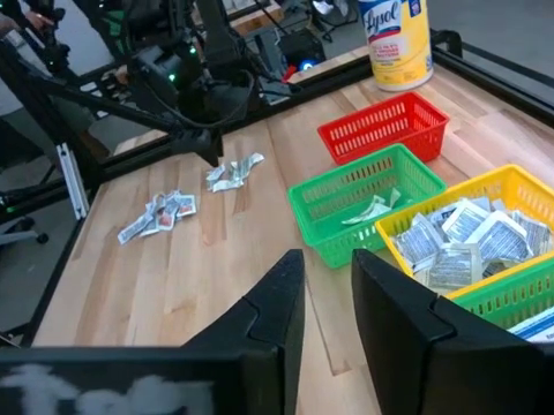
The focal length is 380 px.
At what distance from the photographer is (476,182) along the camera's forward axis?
35.8 cm

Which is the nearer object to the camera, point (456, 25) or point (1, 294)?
point (1, 294)

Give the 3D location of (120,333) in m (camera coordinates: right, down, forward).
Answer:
(-0.185, 0.150, 0.455)

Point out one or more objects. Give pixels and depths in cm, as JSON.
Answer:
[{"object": "red bin", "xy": [387, 127], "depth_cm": 55.3}]

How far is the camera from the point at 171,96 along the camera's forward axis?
492 millimetres

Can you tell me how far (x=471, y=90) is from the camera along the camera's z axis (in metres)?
0.59

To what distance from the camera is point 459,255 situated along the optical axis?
31.1 cm

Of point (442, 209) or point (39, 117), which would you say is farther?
point (39, 117)

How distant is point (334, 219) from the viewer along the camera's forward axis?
0.47 m

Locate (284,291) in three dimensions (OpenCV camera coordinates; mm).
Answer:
(2, 18, 79)

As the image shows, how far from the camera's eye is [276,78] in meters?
0.77

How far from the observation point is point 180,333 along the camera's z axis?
16.59 inches

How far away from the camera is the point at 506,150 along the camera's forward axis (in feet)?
1.50

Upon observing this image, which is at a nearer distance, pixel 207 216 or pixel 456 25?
pixel 207 216

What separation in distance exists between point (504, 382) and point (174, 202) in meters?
0.61

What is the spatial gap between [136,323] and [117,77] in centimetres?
158.7

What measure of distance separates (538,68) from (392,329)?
2.72 metres

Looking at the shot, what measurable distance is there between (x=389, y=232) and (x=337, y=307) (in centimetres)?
9.2
